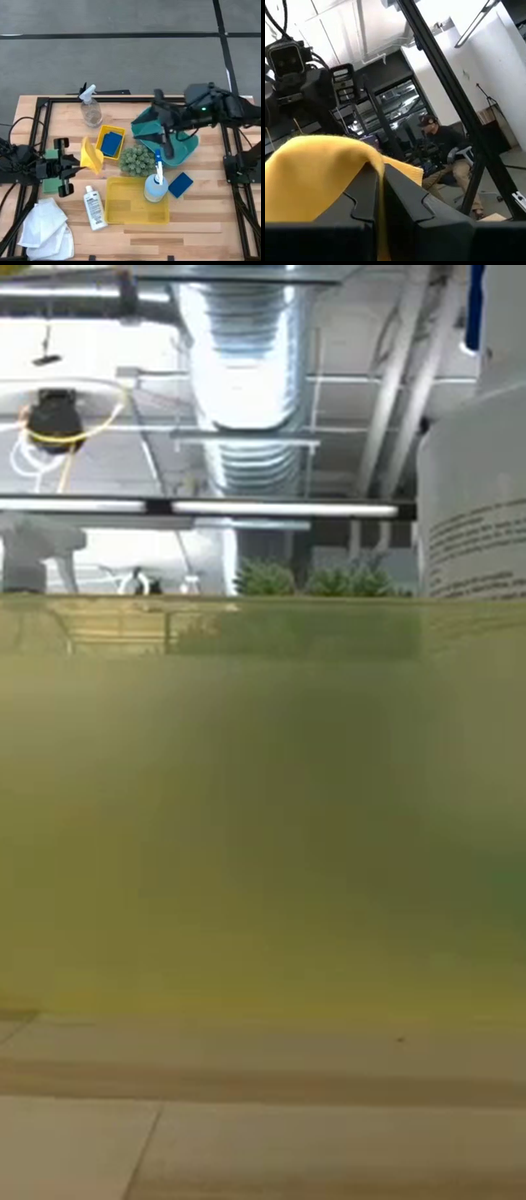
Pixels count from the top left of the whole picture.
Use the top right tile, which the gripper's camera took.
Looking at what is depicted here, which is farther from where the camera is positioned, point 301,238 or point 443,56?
point 443,56

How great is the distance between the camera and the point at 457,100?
0.705 m

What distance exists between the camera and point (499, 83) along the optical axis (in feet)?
13.959

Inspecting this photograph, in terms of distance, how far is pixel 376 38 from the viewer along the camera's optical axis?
416.5 cm

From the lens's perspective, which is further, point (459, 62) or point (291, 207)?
point (459, 62)

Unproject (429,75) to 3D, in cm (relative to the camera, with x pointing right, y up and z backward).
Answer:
(64.8, 106.9, -475.7)

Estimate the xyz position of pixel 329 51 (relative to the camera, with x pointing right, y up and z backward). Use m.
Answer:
(-1.104, 1.337, -3.837)

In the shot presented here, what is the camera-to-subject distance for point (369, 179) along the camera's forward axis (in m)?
0.083

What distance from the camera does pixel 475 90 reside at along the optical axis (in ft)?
15.193

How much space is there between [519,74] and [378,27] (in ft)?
7.711

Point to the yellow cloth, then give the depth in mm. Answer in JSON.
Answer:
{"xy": [315, 174], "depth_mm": 103}

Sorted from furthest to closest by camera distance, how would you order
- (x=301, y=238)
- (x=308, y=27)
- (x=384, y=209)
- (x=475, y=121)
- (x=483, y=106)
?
(x=483, y=106) > (x=308, y=27) > (x=475, y=121) > (x=384, y=209) > (x=301, y=238)

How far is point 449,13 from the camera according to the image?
4.352 m

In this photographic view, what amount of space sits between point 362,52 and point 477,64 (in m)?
2.083

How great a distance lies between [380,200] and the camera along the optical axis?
8.6 cm

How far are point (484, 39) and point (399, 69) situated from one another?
1.572 m

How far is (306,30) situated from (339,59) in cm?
112.9

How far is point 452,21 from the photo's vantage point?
4441 mm
